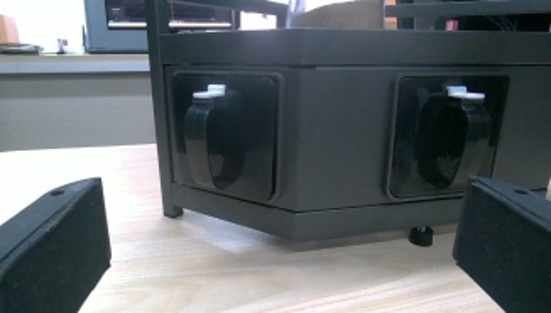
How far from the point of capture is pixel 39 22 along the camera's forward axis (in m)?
3.125

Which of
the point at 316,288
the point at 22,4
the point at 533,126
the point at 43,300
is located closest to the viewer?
the point at 43,300

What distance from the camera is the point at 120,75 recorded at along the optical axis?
1450 mm

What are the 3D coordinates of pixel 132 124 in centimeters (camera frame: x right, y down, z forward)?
(-60.5, -13.6, 151.4)

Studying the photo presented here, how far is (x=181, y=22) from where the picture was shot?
180.2 cm

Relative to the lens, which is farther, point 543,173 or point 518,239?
point 543,173

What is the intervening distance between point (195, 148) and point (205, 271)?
0.057 m

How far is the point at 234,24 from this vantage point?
185.0 centimetres

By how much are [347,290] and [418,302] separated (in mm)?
28

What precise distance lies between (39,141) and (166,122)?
1.499m

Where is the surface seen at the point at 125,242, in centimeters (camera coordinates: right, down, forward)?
(-7.8, 4.5, 18.5)

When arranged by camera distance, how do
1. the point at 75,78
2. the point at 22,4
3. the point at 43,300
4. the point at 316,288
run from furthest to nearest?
1. the point at 22,4
2. the point at 75,78
3. the point at 316,288
4. the point at 43,300

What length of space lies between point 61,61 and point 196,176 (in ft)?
4.828

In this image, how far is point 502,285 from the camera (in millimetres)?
87

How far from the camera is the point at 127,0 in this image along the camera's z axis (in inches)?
66.69

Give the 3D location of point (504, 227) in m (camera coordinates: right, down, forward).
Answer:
(0.052, 0.016, 0.088)

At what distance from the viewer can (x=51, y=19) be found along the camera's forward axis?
3.137m

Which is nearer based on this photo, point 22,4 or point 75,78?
point 75,78

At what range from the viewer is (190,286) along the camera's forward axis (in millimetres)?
150

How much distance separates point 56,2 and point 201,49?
373.8 cm

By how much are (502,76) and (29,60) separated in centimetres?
154.0

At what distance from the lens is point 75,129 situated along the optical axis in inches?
56.50
